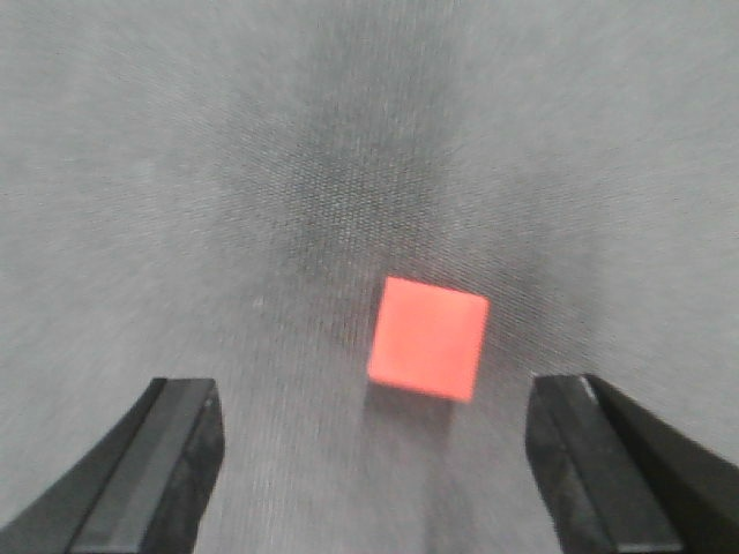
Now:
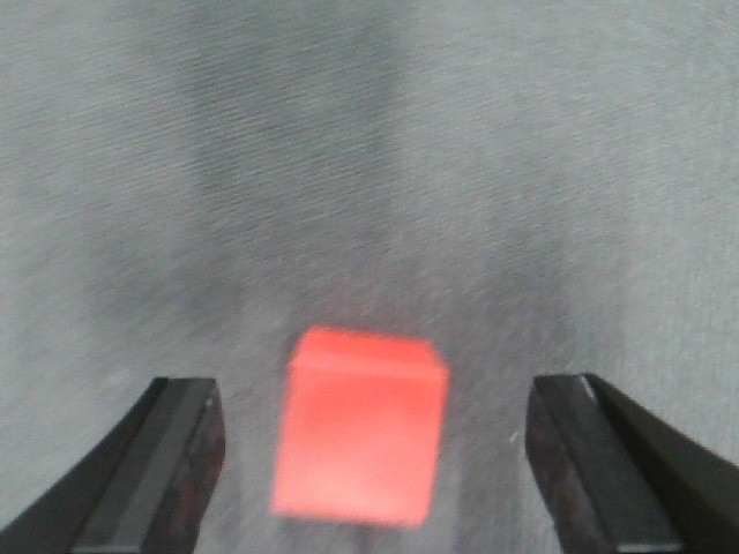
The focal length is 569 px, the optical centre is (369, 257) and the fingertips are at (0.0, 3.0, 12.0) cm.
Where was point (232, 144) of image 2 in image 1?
[348, 154]
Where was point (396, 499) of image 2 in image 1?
[449, 383]
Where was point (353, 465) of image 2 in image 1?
[422, 358]
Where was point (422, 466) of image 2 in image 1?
[468, 365]
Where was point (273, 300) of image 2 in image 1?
[369, 259]
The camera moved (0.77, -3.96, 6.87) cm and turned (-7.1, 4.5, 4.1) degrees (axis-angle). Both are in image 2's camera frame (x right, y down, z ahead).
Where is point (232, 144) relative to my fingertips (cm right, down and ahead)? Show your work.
Match in image 1: (348, 154)
Lens distortion: small
With the camera's turn undone = (348, 154) rotated by (7.1, -4.5, -4.1) degrees = (291, 82)
Shift in y = 82 - 144 = -62 px
Pixels from centre = 82 - 257 = -175 px
Depth = (focal length * move down - pixels from centre * move ahead) / shift = (569 * (-3.96) - (-175) * 6.87) / (-62) = (-2253.24 - (-1202.25)) / (-62) = -1050.99 / (-62) = 17.0 cm
Right of the camera = (x - centre x) * depth / focal length = (232 - 369) * 17.0 / 569 = -4.1 cm
Down from the camera = (y - centre y) * depth / focal length = (144 - 257) * 17.0 / 569 = -3.4 cm
Offset = (right, down, depth) - fingertips = (-4.1, -3.4, 17.0) - (0.0, 3.0, 12.0) = (-4.1, -6.4, 5.0) cm
Between the fingers? no
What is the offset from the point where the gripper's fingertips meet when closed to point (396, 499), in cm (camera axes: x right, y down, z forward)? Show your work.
Match in image 1: (449, 383)
Lens distortion: small
With the camera's turn undone = (449, 383) rotated by (7.1, -4.5, -4.1) degrees = (409, 306)
Shift in y = 306 - 499 = -193 px
Pixels from centre = 306 - 257 = 49 px
Depth = (focal length * move down - pixels from centre * move ahead) / shift = (569 * (-3.96) - 49 * 6.87) / (-193) = (-2253.24 - 336.63) / (-193) = -2589.87 / (-193) = 13.4 cm
Right of the camera = (x - centre x) * depth / focal length = (396 - 369) * 13.4 / 569 = 0.6 cm
Down from the camera = (y - centre y) * depth / focal length = (499 - 257) * 13.4 / 569 = 5.7 cm
Offset = (right, down, depth) - fingertips = (0.6, 5.7, 13.4) - (0.0, 3.0, 12.0) = (0.6, 2.7, 1.4) cm
Between the fingers? no
